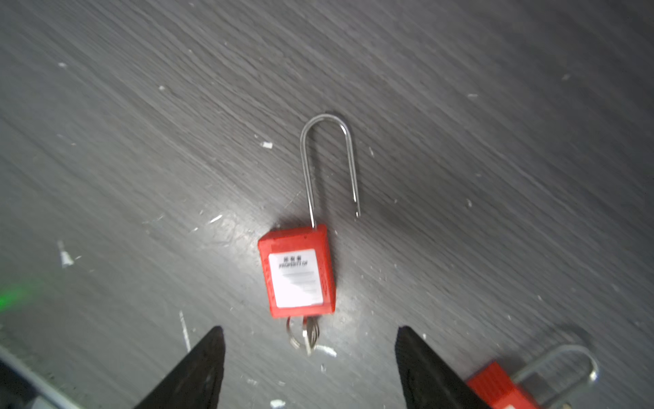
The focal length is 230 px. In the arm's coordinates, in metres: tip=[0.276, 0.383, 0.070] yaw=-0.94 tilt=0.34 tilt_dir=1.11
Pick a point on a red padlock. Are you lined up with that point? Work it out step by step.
Red padlock: at (297, 273)
Going straight down, the gripper lands at: (320, 290)
Gap right in the picture ≈ -0.014 m
Gap up in the picture ≈ 0.009 m
Picture right, in the arm's axes = (cos(yaw), sin(yaw)) = (cos(-0.94), sin(-0.94)) = (0.590, -0.808)
Picture up, in the arm's axes = (-sin(yaw), cos(yaw)) = (0.808, 0.590)
Move = gap right * picture right + gap up * picture up = -0.014 * (0.590, -0.808) + 0.009 * (0.808, 0.590) = (-0.001, 0.017) m
Target = tip + move = (0.276, 0.383) + (-0.001, 0.017) = (0.275, 0.400) m
Distance to move = sqrt((-0.001)^2 + 0.017^2) = 0.017 m
Lined up (within 0.02 m)? 0.017 < 0.02, so yes
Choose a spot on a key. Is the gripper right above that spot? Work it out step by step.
Key: at (308, 334)
Going straight down, the gripper lands at: (320, 290)
Gap right in the picture ≈ -0.009 m
Gap up in the picture ≈ -0.034 m
Picture right, in the arm's axes = (cos(yaw), sin(yaw)) = (cos(-0.94), sin(-0.94)) = (0.590, -0.808)
Picture up, in the arm's axes = (-sin(yaw), cos(yaw)) = (0.808, 0.590)
Move = gap right * picture right + gap up * picture up = -0.009 * (0.590, -0.808) + (-0.034) * (0.808, 0.590) = (-0.033, -0.013) m
Target = tip + move = (0.276, 0.383) + (-0.033, -0.013) = (0.243, 0.370) m
Distance to move = sqrt((-0.033)^2 + (-0.013)^2) = 0.035 m
Lined up (within 0.02 m)? 0.035 >= 0.02, so no
